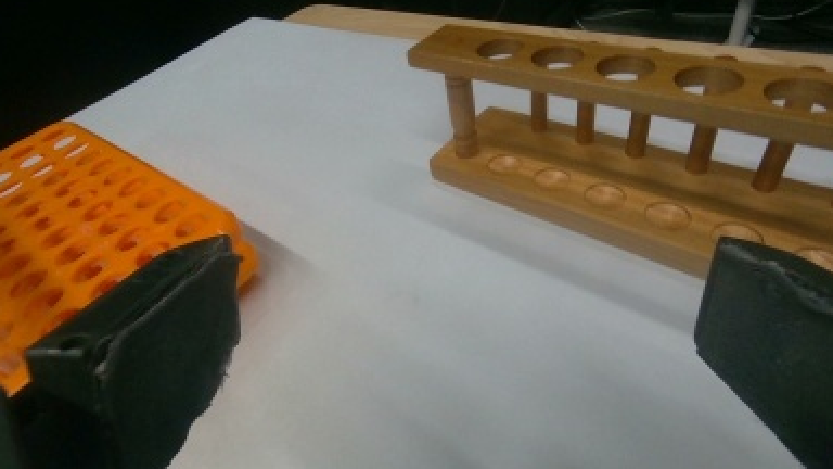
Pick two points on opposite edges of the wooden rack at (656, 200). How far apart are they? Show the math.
True span ≈ 8.9 cm
Edge pixels: (634, 249), (657, 51)
Span in the image = √((657 − 634)² + (249 − 51)²) = 199 px
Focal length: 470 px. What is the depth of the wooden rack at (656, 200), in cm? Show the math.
Distance from the camera = focal length × true span / span in the image = 470 × 8.9 / 199 = 21.0 cm
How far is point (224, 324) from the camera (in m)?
0.078
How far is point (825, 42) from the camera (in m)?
1.399
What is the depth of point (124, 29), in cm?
96.1
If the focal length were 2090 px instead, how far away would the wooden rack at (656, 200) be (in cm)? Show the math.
Distance from the camera = focal length × true span / span in the image = 2090 × 8.9 / 199 = 93.5 cm
